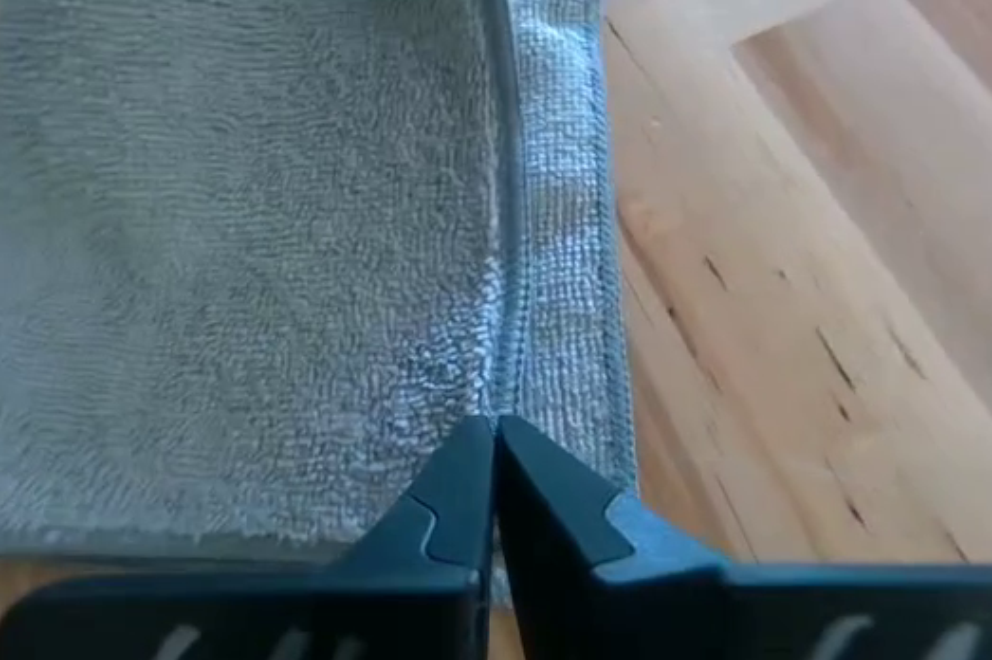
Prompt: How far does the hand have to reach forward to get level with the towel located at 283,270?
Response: 4.8 centimeters

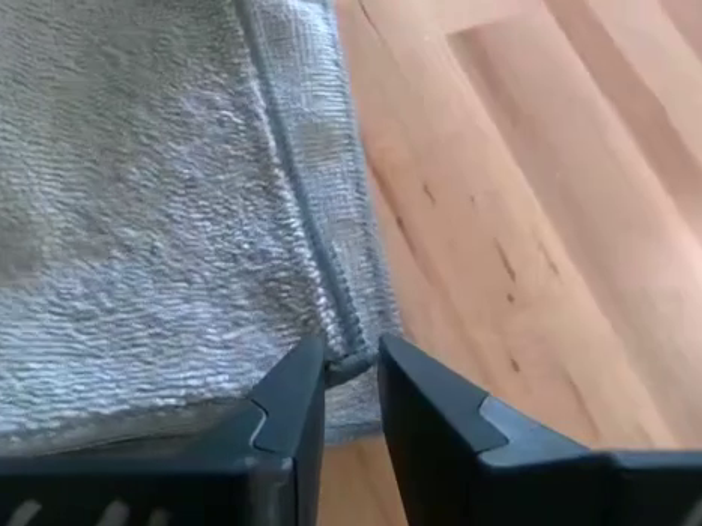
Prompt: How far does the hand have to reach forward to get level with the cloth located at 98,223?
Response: 3.2 centimeters

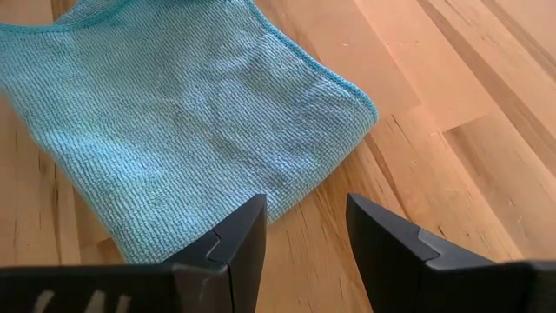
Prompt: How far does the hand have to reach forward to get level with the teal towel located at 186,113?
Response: 7.2 centimeters

